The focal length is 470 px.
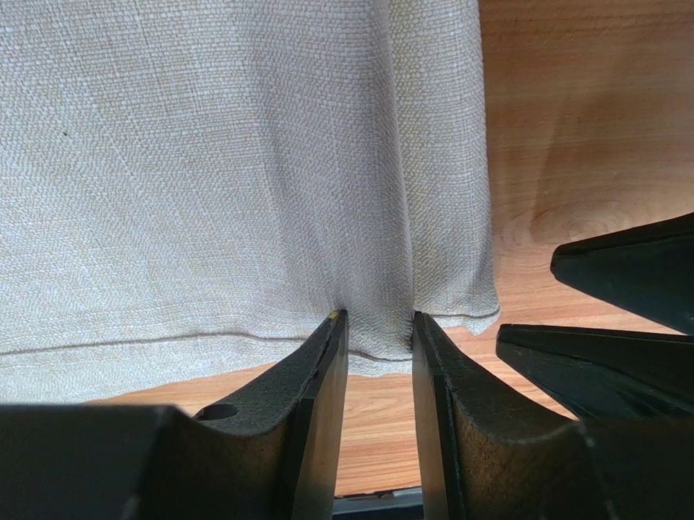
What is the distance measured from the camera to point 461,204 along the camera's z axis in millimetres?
139

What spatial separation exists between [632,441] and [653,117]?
13.5 centimetres

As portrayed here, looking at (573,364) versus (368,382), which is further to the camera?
(368,382)

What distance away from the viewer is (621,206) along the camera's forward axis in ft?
0.492

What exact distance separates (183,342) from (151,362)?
1.7 cm

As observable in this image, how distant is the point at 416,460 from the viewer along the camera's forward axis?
0.784 feet

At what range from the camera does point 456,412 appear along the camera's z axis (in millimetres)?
74

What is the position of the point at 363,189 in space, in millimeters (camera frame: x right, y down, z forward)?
(5, -20, 134)

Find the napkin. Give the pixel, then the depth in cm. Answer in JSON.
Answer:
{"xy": [152, 173], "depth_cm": 13.5}

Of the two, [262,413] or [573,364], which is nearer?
[262,413]

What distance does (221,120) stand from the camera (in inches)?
4.99

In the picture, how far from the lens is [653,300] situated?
0.128 metres

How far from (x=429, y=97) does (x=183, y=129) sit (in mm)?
65

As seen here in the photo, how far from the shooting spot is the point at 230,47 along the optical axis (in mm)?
115

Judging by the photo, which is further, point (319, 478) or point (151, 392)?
point (151, 392)

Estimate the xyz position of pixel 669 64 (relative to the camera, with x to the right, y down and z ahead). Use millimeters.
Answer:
(89, -54, 122)

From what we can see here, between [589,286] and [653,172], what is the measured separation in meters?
0.042

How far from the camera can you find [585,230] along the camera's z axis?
0.509 feet
